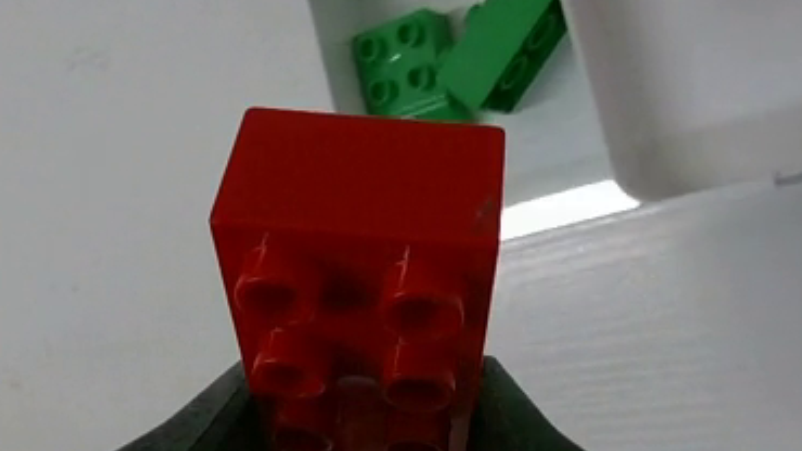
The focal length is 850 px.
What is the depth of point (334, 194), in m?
0.094
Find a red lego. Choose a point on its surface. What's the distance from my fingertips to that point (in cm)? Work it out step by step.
Where the fingertips would meet: pixel (369, 374), depth ≈ 14.9 cm
Red lego: pixel (352, 222), depth ≈ 9.1 cm
Forward = object depth − fingertip depth = 9.1 − 14.9 = -5.8 cm
Right of the fingertips ≈ 0.0 cm
Down from the fingertips ≈ -2.4 cm
Total distance = √(forward² + right² + down²) = √((-5.8)² + 0.0² + (-2.4)²) = 6.3 cm
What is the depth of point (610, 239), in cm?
29.9
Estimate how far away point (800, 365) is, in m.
0.274
